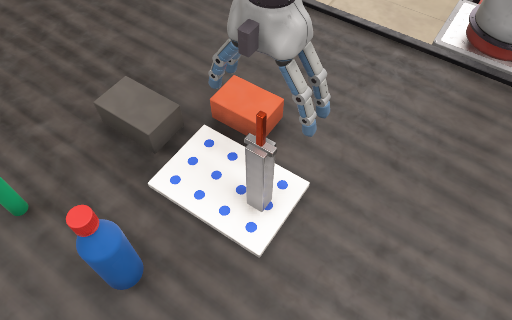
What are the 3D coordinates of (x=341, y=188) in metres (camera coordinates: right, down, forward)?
(0.141, 0.047, 0.646)

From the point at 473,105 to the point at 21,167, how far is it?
0.83 metres

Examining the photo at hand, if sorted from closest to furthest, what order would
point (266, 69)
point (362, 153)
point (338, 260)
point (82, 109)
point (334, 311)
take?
1. point (334, 311)
2. point (338, 260)
3. point (362, 153)
4. point (82, 109)
5. point (266, 69)

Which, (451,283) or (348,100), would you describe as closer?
(451,283)

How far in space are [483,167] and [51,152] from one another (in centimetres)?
74.9

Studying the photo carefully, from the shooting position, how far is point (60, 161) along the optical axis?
67.4 cm

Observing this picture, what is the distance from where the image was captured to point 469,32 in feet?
2.98

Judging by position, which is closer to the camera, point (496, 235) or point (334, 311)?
point (334, 311)

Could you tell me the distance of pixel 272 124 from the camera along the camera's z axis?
0.70 m

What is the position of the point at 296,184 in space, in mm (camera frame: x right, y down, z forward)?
(66, 40, 636)

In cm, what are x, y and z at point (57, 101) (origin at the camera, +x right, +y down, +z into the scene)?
(-38.2, -11.3, 75.3)

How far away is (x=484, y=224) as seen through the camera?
61.1 centimetres

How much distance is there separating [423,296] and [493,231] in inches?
6.48

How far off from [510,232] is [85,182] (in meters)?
0.68

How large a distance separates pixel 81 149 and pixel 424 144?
609 mm

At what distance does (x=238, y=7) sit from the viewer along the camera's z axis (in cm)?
41.7

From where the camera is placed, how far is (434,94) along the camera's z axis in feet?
2.52

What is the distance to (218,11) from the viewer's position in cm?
91.5

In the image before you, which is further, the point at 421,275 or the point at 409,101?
the point at 409,101

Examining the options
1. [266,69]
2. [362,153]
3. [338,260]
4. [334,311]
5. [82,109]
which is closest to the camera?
[334,311]

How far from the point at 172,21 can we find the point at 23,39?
0.33 meters

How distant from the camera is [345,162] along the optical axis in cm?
67.5

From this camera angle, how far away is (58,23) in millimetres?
887
